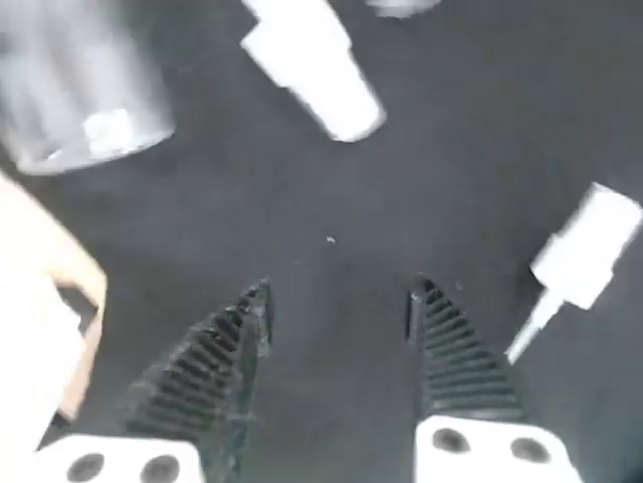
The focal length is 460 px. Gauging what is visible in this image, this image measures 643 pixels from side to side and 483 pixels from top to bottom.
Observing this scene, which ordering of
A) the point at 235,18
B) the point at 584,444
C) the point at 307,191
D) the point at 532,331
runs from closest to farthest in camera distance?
the point at 235,18 → the point at 307,191 → the point at 532,331 → the point at 584,444

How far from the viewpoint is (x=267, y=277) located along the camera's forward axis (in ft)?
0.592

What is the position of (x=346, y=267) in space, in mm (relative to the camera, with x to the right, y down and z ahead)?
(12, 12, 184)

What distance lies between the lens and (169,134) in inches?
5.99

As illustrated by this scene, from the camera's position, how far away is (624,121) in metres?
0.172

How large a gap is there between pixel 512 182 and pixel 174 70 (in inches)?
5.10

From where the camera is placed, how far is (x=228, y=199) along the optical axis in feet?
0.541

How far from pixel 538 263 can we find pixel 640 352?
85 mm

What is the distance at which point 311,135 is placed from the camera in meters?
0.160

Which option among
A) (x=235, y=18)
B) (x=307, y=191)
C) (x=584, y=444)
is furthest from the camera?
(x=584, y=444)

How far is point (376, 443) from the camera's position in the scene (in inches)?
8.97

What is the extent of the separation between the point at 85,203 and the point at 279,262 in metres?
0.072

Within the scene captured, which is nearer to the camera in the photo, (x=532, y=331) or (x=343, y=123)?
(x=343, y=123)

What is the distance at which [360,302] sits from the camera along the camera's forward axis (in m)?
0.192

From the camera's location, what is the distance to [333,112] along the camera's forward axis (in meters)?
0.147

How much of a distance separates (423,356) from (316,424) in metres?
0.139

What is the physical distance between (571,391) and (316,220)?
0.530ft

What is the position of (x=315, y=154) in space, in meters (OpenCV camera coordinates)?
(0.000, -0.029, 0.163)

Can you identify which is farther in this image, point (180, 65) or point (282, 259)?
point (282, 259)

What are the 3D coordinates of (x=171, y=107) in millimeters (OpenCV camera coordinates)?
(-47, -42, 149)

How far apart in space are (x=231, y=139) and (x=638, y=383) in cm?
23.4

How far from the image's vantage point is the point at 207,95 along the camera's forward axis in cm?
15.0

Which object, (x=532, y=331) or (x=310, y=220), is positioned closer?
(x=310, y=220)
